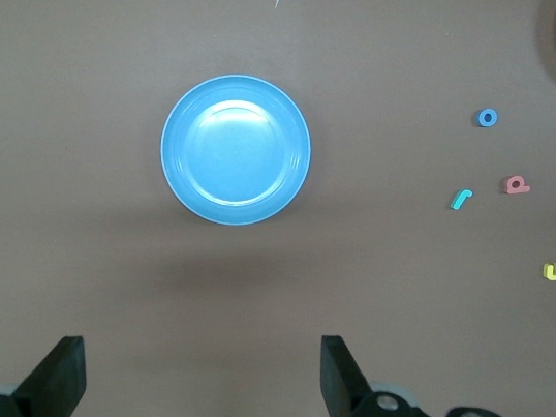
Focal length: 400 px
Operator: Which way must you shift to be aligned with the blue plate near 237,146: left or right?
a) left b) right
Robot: b) right
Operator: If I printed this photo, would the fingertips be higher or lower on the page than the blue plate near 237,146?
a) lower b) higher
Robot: a) lower
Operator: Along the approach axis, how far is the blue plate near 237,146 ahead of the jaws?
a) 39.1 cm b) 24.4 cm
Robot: a) 39.1 cm
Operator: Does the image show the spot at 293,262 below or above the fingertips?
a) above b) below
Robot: a) above
